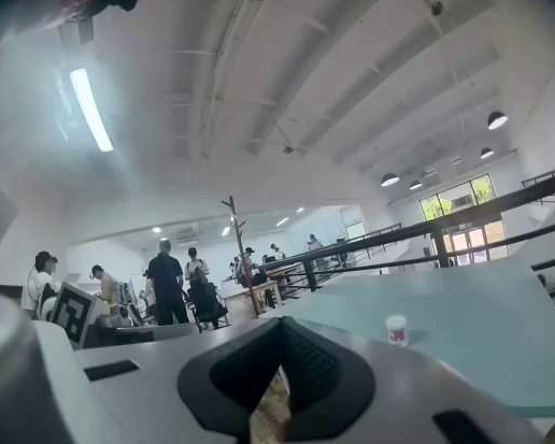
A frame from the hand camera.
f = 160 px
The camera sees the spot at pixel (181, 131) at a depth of 2.7 m.
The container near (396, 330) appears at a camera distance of 0.3 m.
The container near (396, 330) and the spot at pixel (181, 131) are 3.8 m apart.
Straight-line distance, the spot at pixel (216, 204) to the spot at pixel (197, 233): 2.7 m.
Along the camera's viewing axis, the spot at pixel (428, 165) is 4.4 m out.
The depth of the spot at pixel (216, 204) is 3.4 m.
